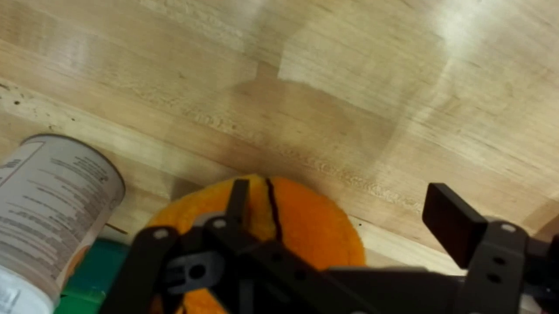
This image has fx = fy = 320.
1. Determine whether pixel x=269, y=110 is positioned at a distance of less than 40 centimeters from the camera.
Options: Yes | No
Yes
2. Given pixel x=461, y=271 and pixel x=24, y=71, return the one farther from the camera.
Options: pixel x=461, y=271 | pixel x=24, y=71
pixel x=461, y=271
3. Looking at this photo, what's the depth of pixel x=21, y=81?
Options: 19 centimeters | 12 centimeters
19 centimeters
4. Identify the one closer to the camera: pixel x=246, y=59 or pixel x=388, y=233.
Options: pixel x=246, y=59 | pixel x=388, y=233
pixel x=246, y=59
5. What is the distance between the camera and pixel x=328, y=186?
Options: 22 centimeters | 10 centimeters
22 centimeters
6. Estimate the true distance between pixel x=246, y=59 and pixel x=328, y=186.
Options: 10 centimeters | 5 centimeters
10 centimeters
